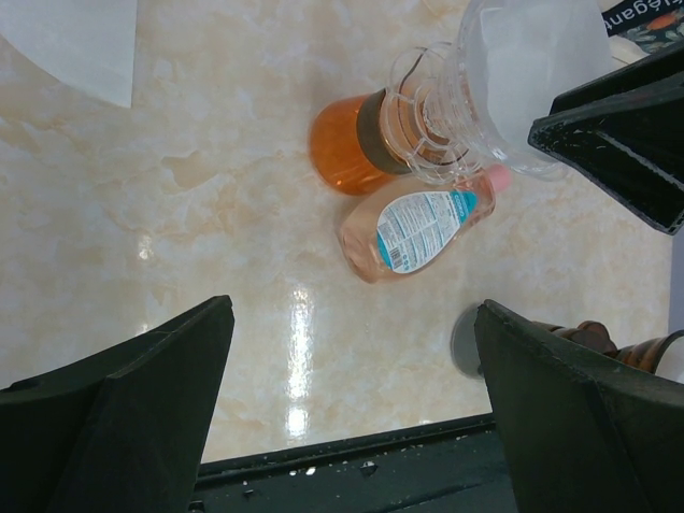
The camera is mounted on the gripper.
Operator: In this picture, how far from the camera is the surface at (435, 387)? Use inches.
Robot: ~18.3 in
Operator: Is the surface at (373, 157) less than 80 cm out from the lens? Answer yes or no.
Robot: yes
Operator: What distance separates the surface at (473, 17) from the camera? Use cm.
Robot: ~20.4 cm
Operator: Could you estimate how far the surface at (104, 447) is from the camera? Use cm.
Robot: ~7.6 cm
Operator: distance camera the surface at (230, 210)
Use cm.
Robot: ~35.7 cm
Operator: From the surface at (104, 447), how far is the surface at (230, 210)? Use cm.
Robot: ~29.5 cm
